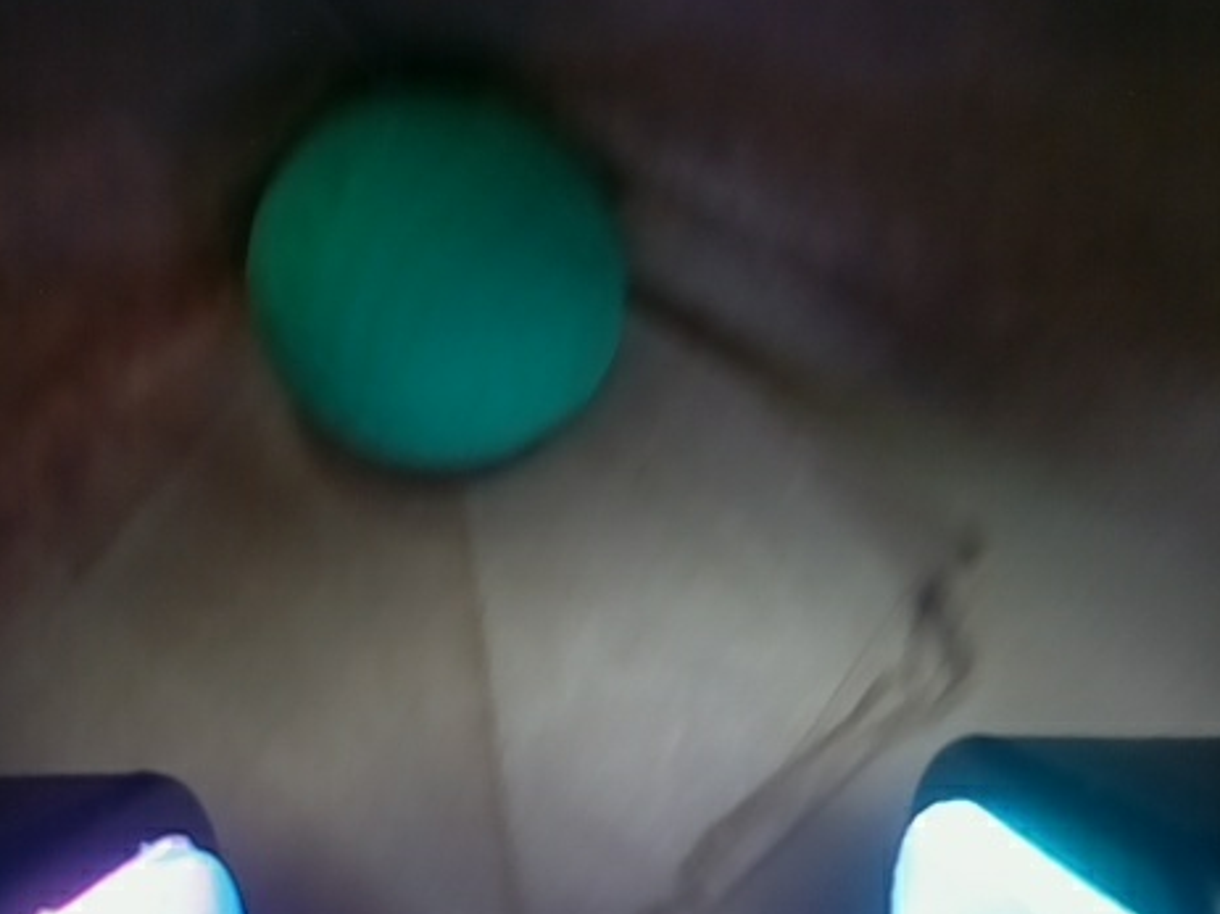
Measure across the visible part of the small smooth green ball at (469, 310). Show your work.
Physical span ≈ 4.1 cm
Endpoints: (299, 140), (572, 414)
Span in the image = √((572 − 299)² + (414 − 140)²) = 387 px
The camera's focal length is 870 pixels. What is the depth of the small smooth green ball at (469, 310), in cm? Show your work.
Distance = focal length × physical span / span in the image = 870 × 4.1 / 387 = 9.2 cm
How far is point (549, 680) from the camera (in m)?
0.104
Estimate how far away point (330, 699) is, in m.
0.107
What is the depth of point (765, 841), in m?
0.097
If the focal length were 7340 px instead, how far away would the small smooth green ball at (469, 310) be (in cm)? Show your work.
Distance = focal length × physical span / span in the image = 7340 × 4.1 / 387 = 77.8 cm
